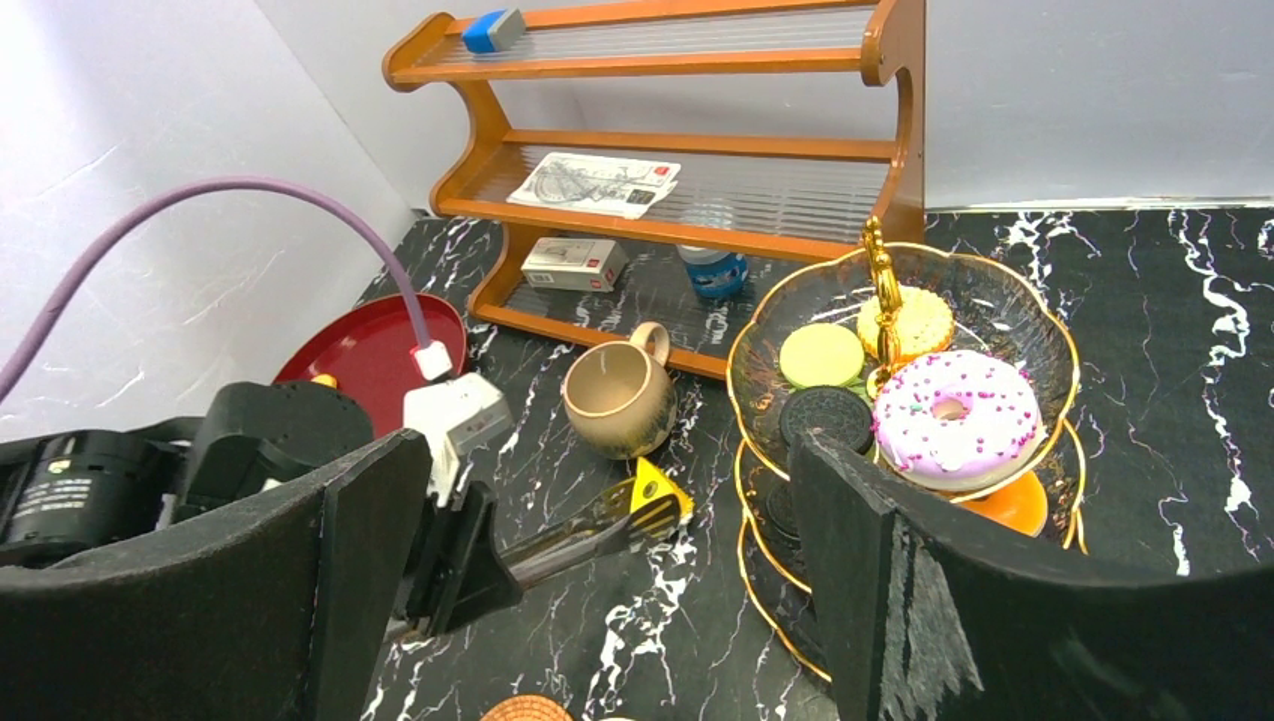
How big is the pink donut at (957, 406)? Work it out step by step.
Physical size ≈ 6.4 cm
Edges: (947, 351), (967, 490)
Size in pixels = √((967 - 947)² + (490 - 351)²) = 140 px
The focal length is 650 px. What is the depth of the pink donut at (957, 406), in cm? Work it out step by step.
Distance = focal length · physical size / size in pixels = 650 · 6.4 / 140 = 29.7 cm
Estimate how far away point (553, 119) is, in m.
0.801
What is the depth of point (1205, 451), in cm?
47.2
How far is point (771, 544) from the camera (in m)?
0.390
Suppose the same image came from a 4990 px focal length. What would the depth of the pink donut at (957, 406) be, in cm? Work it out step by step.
Distance = focal length · physical size / size in pixels = 4990 · 6.4 / 140 = 228.1 cm
